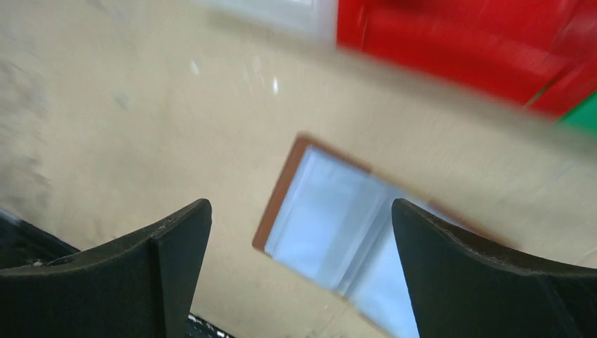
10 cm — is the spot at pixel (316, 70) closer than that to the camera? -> no
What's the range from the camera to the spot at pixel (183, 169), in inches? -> 10.5 in
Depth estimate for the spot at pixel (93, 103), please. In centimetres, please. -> 28.5 cm
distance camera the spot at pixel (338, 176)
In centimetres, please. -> 22.2 cm
